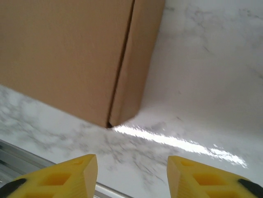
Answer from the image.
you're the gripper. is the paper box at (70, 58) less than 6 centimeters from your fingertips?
No
